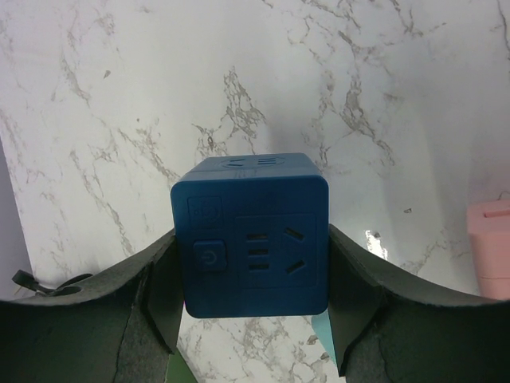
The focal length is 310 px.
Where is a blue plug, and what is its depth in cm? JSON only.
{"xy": [250, 213], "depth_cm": 11.3}
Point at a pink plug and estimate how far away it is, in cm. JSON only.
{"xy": [488, 217], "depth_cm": 12.1}
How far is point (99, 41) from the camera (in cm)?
30.0
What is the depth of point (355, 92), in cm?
17.8
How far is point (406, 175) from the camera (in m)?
0.170
